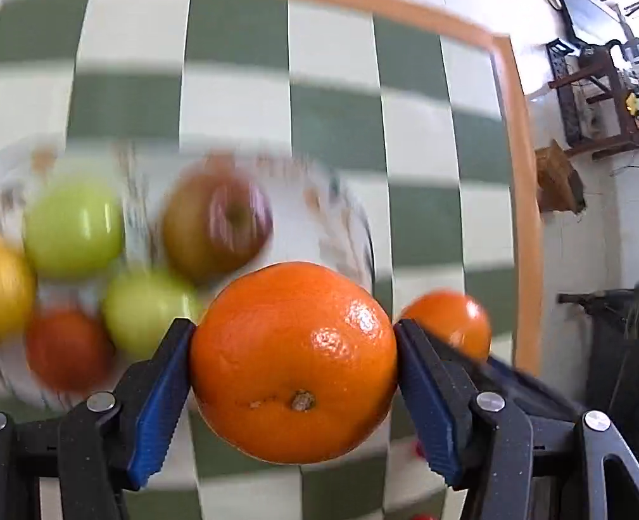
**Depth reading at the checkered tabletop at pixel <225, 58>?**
About 25.0 centimetres

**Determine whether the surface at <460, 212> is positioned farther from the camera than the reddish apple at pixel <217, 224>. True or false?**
True

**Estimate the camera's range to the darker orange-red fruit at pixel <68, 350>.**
About 16.4 centimetres

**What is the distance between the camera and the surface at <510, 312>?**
About 36.5 centimetres

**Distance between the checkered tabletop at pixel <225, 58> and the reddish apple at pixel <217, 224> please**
About 14.3 centimetres

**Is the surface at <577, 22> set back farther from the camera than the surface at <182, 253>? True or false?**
True

